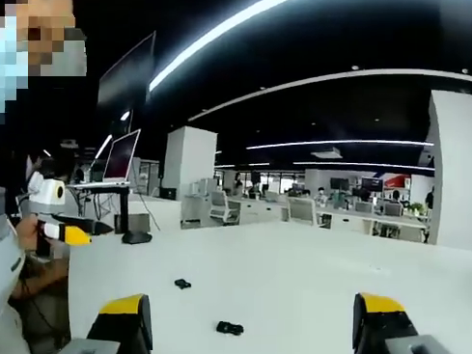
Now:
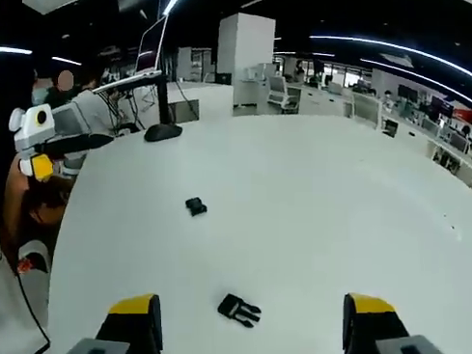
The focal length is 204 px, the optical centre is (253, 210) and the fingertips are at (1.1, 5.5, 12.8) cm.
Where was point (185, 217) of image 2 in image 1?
[176, 290]
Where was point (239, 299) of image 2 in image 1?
[228, 322]
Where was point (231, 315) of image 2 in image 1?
[225, 331]
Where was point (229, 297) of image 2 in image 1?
[221, 322]
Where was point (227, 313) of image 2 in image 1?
[222, 330]
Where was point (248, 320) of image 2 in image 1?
[236, 332]
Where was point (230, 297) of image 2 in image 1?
[221, 322]
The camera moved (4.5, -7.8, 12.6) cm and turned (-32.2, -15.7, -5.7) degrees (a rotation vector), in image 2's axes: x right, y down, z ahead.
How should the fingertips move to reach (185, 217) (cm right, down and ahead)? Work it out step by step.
In image 1: (176, 290)
Lens distortion: too large to triangulate
Depth by eye ~ 24.2 cm
Right of the camera ~ -8.3 cm
Down from the camera ~ 0.9 cm
From the fingertips = (right, down, depth) - fingertips = (-8.3, 0.9, 24.2) - (1.1, 5.5, 12.8) = (-9.4, -4.6, 11.4) cm
Would closing now pinch that exact spot? no
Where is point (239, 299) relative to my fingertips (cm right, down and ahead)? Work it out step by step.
In image 1: (228, 322)
Lens distortion: too large to triangulate
Depth by eye ~ 15.8 cm
Right of the camera ~ -1.1 cm
Down from the camera ~ 7.4 cm
From the fingertips = (right, down, depth) - fingertips = (-1.1, 7.4, 15.8) - (1.1, 5.5, 12.8) = (-2.2, 1.9, 3.0) cm
Would closing now pinch that exact spot? no
